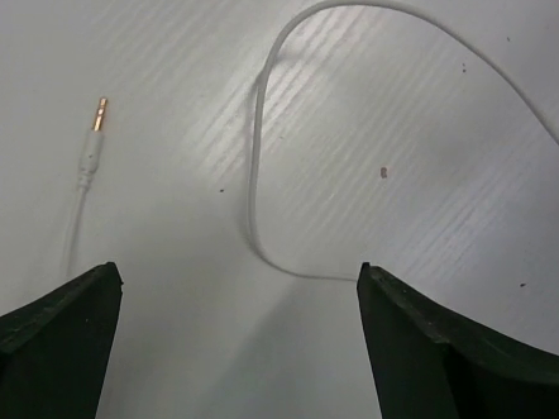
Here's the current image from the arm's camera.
The camera sees the point at (165, 317) at a depth of 20.4 cm.
The camera depth at the point at (154, 231) is 20.3 cm.
The distance from the camera to the point at (159, 236) is 20.3 cm.
The camera depth at the point at (109, 77) is 19.9 cm.
In the real scene, the point at (27, 200) and the point at (165, 317) are separated by 7.3 cm, point to point.
